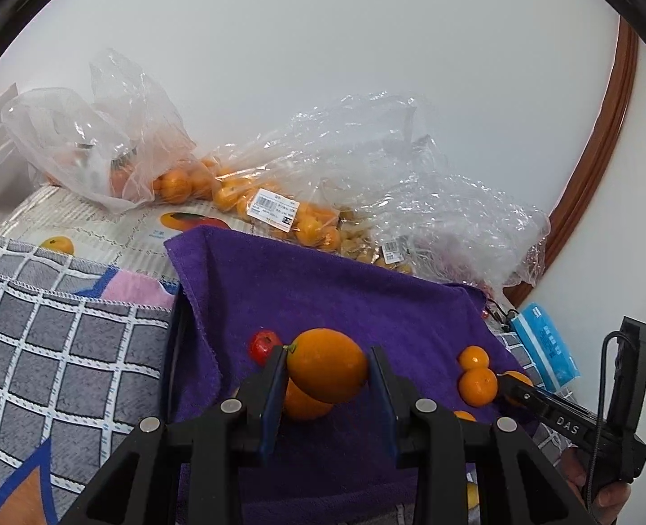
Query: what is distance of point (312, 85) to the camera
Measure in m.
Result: Roughly 0.323 m.
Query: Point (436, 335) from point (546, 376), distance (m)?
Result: Roughly 0.244 m.
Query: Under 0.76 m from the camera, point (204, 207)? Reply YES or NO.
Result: YES.
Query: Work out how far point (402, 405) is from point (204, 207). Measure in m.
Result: Roughly 0.314 m.
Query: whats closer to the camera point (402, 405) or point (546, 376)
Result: Point (402, 405).
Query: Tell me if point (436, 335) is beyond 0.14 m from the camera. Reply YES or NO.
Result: YES.
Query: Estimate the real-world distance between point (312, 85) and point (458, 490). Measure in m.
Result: Roughly 0.411 m.
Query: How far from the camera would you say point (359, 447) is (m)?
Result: Roughly 0.147 m.
